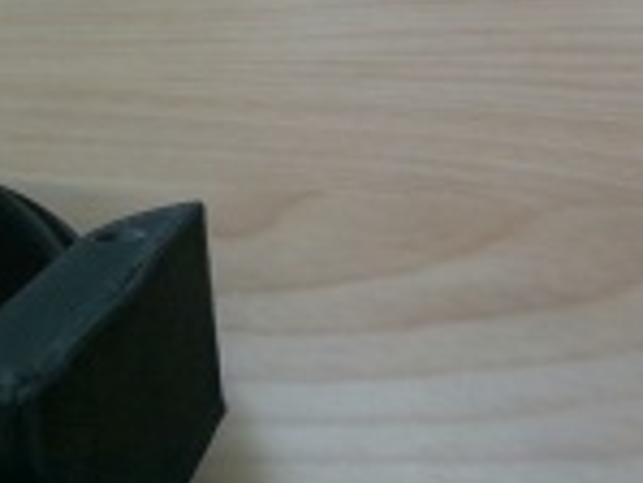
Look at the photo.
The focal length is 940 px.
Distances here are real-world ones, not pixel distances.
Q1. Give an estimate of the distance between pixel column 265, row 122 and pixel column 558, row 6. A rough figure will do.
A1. Somewhere around 8 centimeters.

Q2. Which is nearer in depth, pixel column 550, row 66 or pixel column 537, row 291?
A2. Closer: pixel column 537, row 291

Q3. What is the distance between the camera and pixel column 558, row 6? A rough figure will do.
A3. Close to 22 centimeters.

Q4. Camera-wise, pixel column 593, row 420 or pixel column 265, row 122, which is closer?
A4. pixel column 593, row 420

